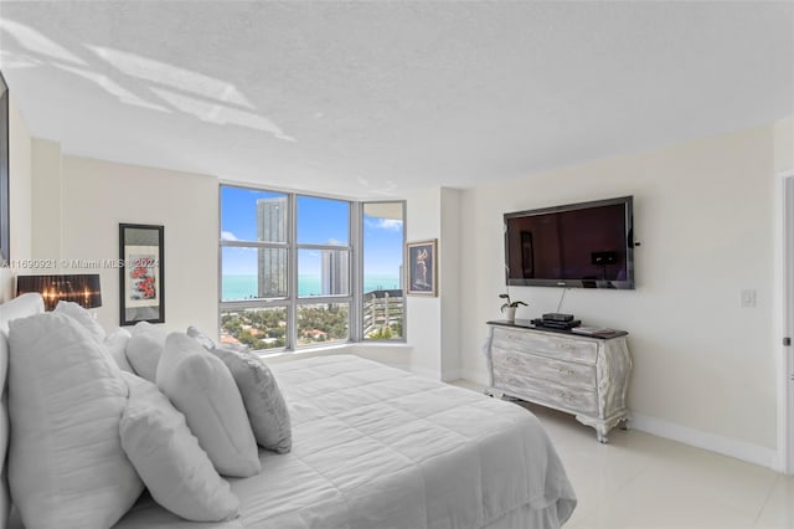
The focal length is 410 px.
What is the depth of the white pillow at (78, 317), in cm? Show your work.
Endpoints: (57, 302), (106, 336)
Real size ≈ 25.5 cm
Apparent size = √((106 − 57)² + (336 − 302)²) = 60 px
Distance = focal length × real size ÷ apparent size = 410 × 25.5 ÷ 60 = 174.2 cm
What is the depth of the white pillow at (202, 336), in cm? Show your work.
Endpoints: (187, 327), (213, 347)
Real size ≈ 16.1 cm
Apparent size = √((213 − 187)² + (347 − 327)²) = 33 px
Distance = focal length × real size ÷ apparent size = 410 × 16.1 ÷ 33 = 200.0 cm
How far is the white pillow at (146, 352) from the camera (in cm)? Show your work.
Endpoints: (151, 324), (138, 375)
Real size ≈ 22.3 cm
Apparent size = √((151 − 138)² + (375 − 324)²) = 53 px
Distance = focal length × real size ÷ apparent size = 410 × 22.3 ÷ 53 = 172.5 cm
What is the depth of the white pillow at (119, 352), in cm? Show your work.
Endpoints: (120, 327), (123, 370)
Real size ≈ 19.3 cm
Apparent size = √((123 − 120)² + (370 − 327)²) = 43 px
Distance = focal length × real size ÷ apparent size = 410 × 19.3 ÷ 43 = 184.0 cm
